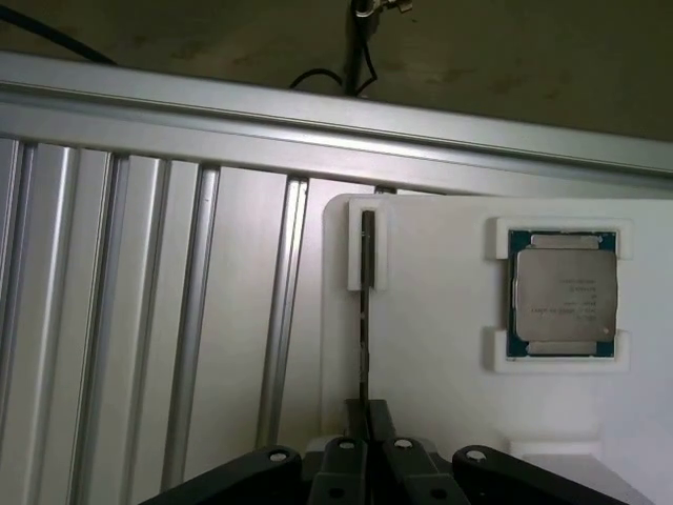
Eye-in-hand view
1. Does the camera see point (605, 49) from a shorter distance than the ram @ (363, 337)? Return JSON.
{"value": false}
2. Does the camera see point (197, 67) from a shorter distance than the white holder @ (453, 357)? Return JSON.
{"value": false}
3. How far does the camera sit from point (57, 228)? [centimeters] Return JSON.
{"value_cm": 18.2}
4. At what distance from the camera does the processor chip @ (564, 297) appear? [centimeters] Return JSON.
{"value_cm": 16.6}
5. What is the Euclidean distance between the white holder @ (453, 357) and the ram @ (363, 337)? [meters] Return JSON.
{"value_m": 0.043}
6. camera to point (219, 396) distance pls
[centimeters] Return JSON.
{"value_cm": 18.5}
